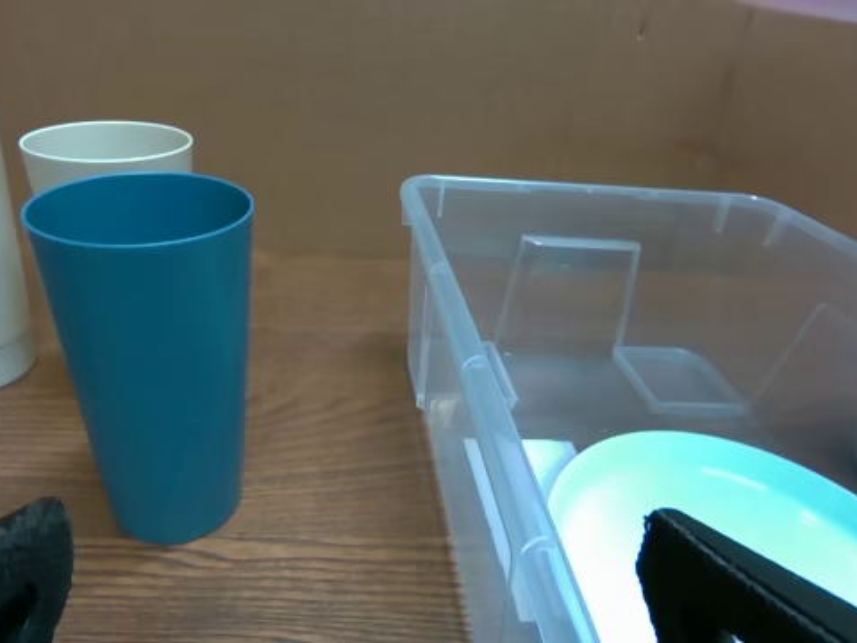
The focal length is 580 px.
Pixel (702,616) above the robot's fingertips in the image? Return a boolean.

False

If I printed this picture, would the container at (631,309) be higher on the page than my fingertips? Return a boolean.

True

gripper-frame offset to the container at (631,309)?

Right 21.5 centimetres / down 12.0 centimetres / forward 34.7 centimetres

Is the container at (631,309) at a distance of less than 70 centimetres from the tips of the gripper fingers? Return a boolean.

True

